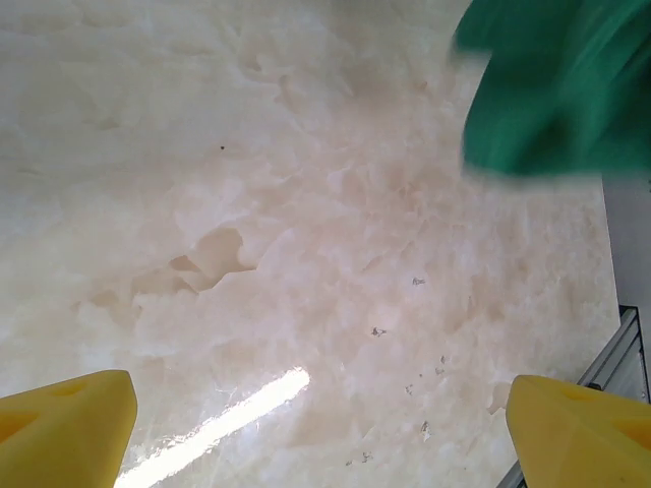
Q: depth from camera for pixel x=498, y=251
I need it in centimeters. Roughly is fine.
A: 38
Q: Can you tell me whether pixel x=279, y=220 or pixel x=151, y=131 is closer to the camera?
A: pixel x=151, y=131
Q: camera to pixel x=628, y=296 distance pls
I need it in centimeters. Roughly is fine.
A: 64
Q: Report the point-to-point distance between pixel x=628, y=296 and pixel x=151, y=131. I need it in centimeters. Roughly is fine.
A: 75
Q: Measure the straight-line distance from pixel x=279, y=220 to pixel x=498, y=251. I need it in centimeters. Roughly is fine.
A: 24
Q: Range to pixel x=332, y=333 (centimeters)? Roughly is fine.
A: 25
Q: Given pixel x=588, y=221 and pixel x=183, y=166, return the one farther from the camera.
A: pixel x=588, y=221
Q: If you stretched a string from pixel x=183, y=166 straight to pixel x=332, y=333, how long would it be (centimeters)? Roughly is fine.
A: 13
